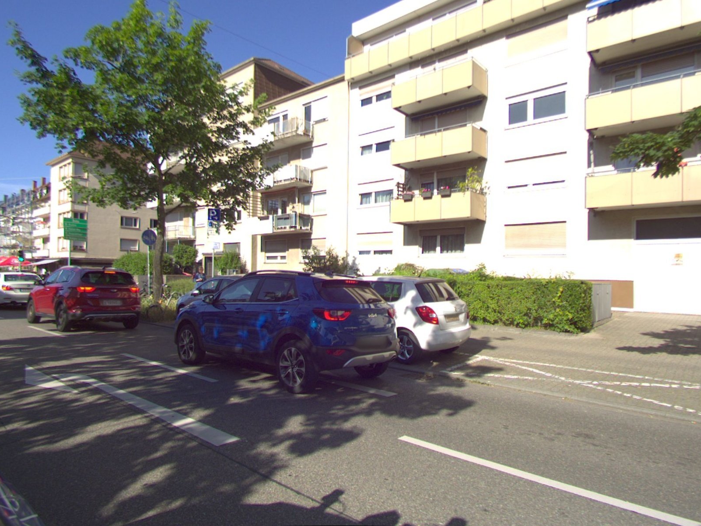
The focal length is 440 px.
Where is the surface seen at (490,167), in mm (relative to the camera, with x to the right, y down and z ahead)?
(6161, -4086, 19386)

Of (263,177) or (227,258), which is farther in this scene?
(227,258)

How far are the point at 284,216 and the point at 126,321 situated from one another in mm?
15004

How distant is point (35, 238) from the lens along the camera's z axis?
2355 inches

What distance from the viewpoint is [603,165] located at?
54.5 feet

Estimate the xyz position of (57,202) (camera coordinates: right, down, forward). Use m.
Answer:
(-35.64, -7.14, 52.26)

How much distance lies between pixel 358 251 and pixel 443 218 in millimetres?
6264

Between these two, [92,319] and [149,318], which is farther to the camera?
[149,318]

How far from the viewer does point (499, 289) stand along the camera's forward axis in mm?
11481

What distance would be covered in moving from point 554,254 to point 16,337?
696 inches

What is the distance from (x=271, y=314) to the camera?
5785 millimetres

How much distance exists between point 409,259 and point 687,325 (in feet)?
39.0

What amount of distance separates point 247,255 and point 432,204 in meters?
14.9

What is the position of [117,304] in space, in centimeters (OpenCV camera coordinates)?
(-579, 102, 1075)

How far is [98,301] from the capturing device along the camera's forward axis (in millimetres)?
10450

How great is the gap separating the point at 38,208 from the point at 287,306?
2771 inches

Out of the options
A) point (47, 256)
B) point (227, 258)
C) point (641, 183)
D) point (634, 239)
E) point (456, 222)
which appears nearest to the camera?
point (641, 183)

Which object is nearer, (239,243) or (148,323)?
(148,323)

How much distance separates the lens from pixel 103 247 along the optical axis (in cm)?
5211

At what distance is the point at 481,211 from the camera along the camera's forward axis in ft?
62.7

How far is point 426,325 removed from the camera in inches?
287

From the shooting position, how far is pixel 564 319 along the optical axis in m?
10.5

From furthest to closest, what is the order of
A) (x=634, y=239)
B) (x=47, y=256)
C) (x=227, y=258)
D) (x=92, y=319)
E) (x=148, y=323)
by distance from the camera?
(x=47, y=256)
(x=227, y=258)
(x=634, y=239)
(x=148, y=323)
(x=92, y=319)
